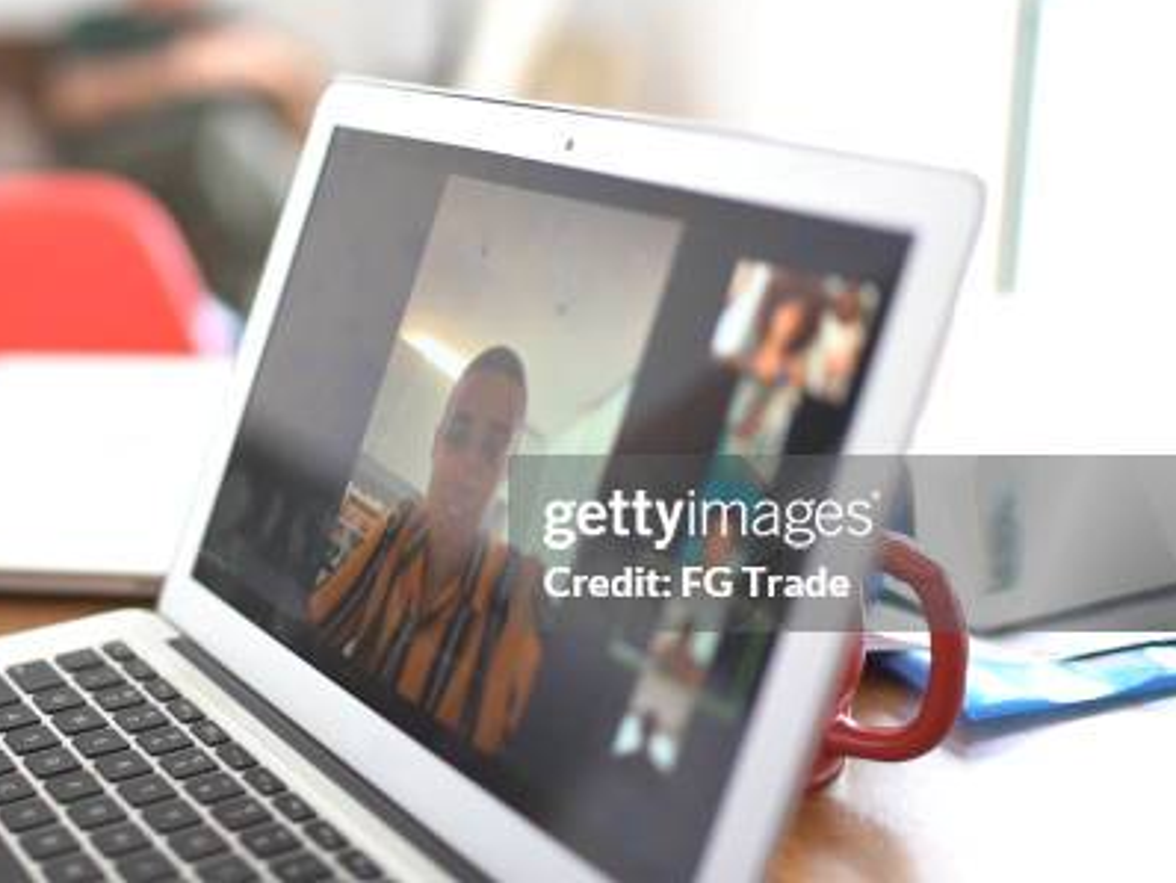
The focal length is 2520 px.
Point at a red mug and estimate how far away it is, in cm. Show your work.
Pixel: (935, 686)
Opposite edges: (816, 789), (941, 568)
Apparent size = √((941 - 816)² + (789 - 568)²) = 254 px
Physical size ≈ 9.7 cm
Depth = focal length · physical size / apparent size = 2520 · 9.7 / 254 = 96.2 cm
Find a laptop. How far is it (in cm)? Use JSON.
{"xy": [22, 485], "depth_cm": 123.5}
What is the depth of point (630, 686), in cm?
89.9
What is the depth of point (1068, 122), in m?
1.089
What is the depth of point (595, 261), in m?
0.947
